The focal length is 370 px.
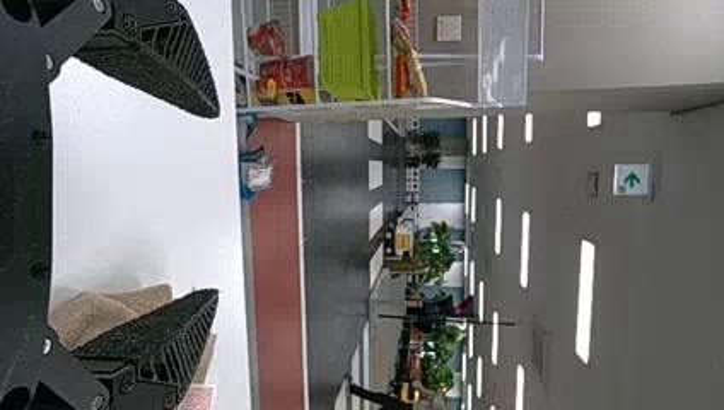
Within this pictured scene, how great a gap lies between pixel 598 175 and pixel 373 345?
4.921 m

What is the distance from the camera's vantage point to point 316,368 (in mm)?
3591

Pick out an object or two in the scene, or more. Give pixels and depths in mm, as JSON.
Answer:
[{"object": "towel", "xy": [110, 311], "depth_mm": 278}]

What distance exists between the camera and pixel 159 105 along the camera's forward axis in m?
0.358

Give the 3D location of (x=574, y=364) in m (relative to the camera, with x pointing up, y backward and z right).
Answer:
(-1.813, -4.112, 2.383)

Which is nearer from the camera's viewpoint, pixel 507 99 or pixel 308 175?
pixel 507 99

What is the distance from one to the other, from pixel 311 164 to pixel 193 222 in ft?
10.338

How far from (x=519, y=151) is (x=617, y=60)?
16.789ft

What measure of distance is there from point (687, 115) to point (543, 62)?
1.267 m

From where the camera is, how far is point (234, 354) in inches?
19.63

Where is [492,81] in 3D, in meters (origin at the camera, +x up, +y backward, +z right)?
(0.496, -1.495, 0.529)

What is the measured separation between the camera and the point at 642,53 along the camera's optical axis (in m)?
1.769

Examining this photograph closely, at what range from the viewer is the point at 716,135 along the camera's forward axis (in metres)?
2.111

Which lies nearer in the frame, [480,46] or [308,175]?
[480,46]

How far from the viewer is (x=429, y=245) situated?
9496 mm

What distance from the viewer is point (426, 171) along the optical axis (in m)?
10.591

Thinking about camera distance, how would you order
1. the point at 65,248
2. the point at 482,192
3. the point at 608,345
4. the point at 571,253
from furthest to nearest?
the point at 482,192, the point at 571,253, the point at 608,345, the point at 65,248

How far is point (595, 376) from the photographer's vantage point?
3.613 meters
